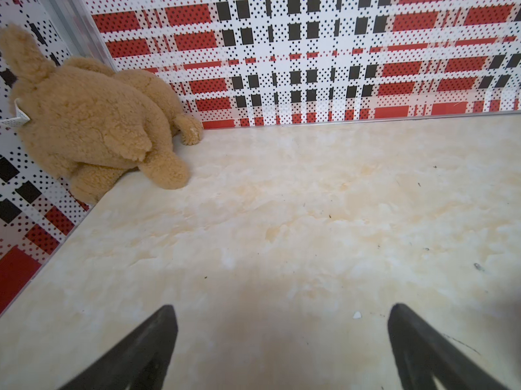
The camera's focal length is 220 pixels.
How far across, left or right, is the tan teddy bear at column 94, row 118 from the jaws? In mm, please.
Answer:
left: 196
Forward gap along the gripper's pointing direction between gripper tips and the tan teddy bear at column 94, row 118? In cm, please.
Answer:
18
